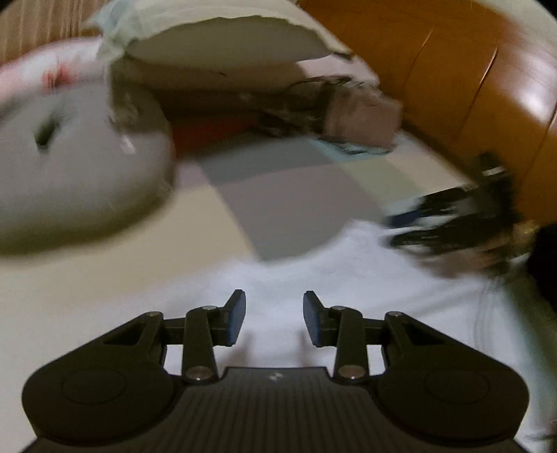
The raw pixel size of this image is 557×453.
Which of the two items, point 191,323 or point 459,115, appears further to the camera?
point 459,115

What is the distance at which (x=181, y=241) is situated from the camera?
0.259 m

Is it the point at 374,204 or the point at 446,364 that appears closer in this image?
the point at 446,364

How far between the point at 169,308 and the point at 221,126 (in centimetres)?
35.7

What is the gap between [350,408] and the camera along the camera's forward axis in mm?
46

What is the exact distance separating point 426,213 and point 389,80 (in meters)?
0.753

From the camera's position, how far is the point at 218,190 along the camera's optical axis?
0.322 metres

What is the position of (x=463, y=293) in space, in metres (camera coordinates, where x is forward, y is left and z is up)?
(0.246, -0.224, -0.071)

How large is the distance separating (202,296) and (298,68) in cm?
53.0

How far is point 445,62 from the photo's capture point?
22.20 inches

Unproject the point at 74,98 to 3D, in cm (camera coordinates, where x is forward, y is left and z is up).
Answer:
(27.7, 32.4, 21.9)

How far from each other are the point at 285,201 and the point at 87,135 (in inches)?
10.99

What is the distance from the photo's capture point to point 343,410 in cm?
4.5

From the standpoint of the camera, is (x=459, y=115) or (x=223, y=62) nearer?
(x=223, y=62)

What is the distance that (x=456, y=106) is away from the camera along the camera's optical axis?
0.596 meters

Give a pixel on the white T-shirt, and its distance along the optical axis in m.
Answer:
(348, 279), 0.247 m

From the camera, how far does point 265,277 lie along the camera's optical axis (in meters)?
0.239

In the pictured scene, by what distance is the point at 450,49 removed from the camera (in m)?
0.530

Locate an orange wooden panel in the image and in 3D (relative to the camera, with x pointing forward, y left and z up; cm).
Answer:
[470,70], at (50.7, -60.1, 50.9)
